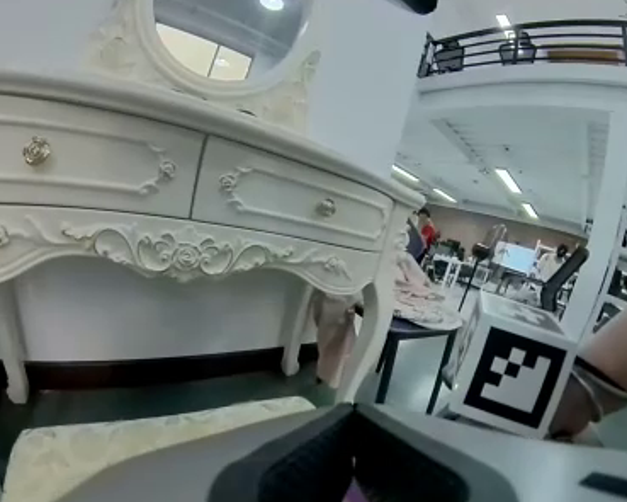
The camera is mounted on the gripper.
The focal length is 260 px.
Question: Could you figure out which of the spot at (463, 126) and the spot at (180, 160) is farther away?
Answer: The spot at (463, 126)

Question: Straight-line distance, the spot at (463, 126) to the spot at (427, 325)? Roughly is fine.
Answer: 365 centimeters

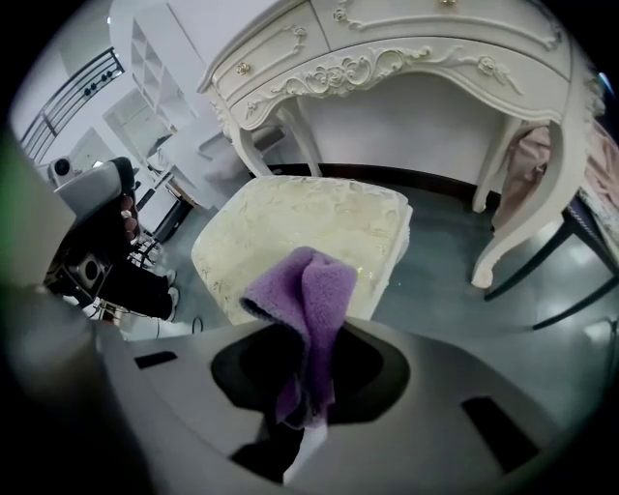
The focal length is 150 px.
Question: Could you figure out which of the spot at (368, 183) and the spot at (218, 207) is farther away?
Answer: The spot at (218, 207)

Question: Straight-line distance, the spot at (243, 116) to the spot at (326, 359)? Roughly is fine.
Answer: 57 centimeters

